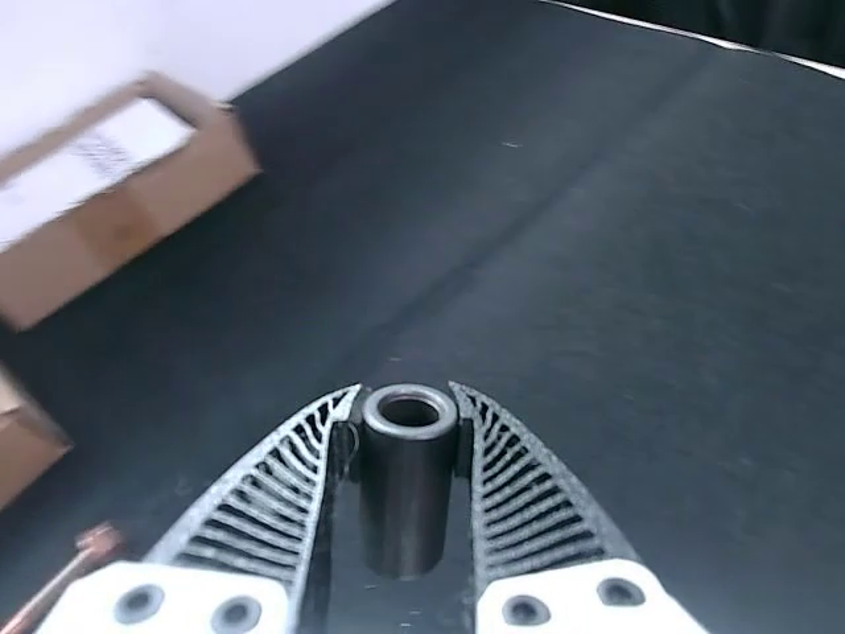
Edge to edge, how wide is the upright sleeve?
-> 2.0 cm
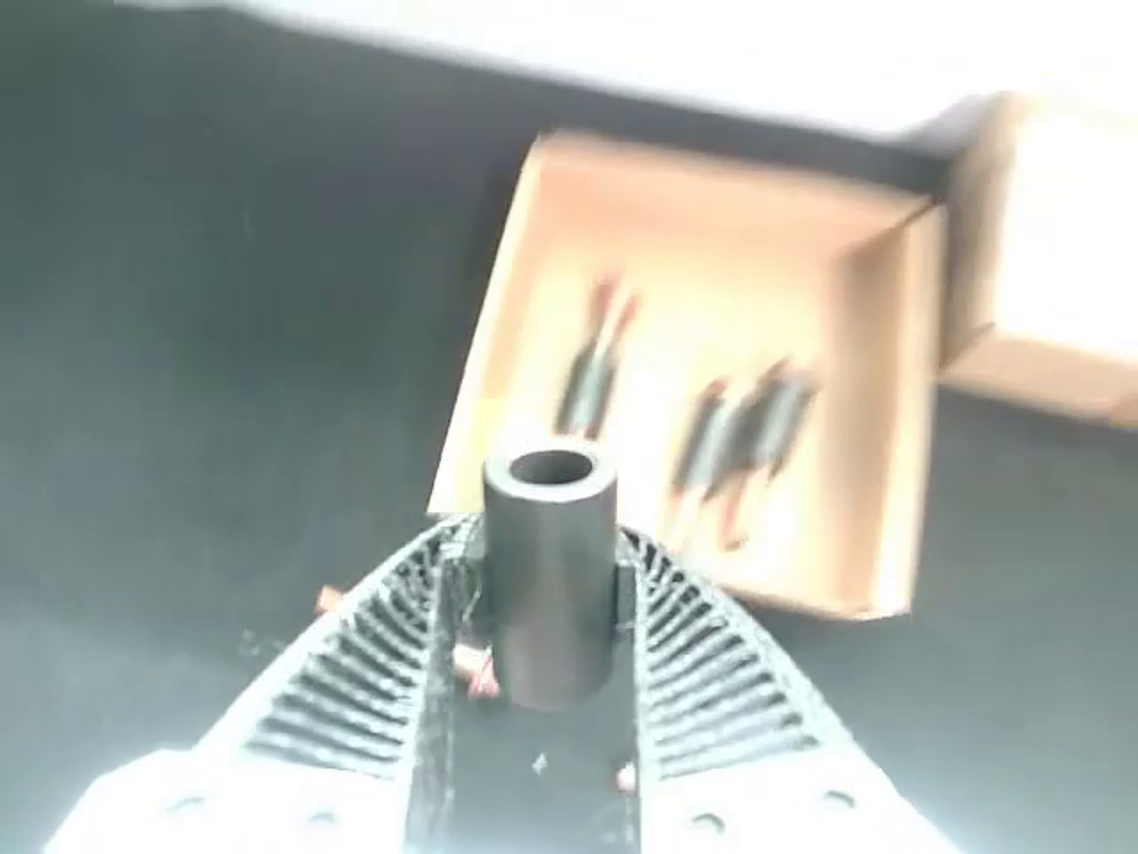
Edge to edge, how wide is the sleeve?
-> 2.0 cm
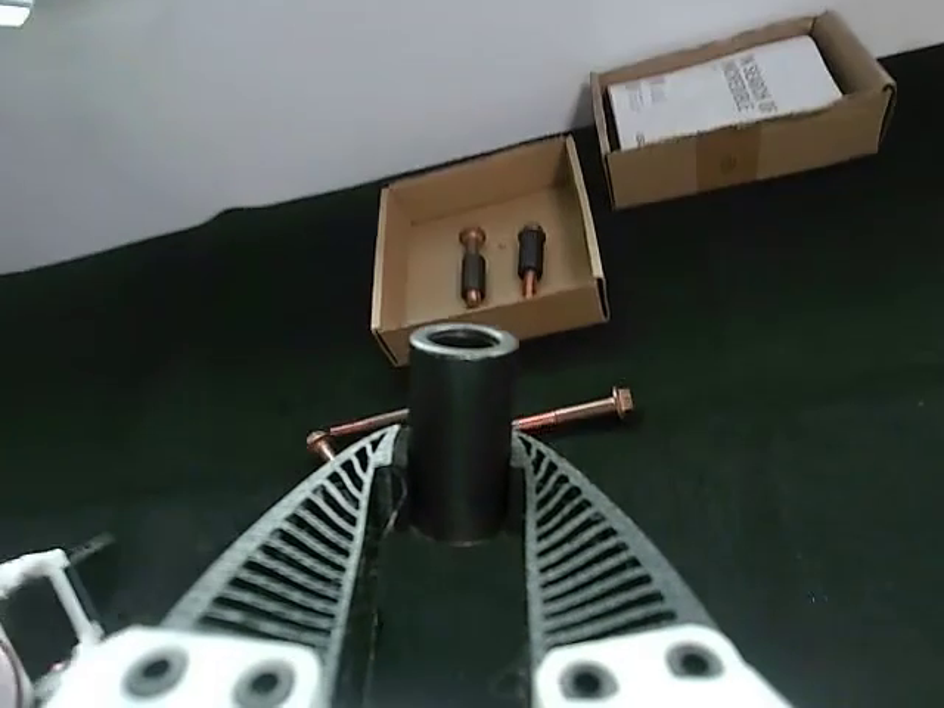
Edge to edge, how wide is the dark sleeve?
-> 1.9 cm
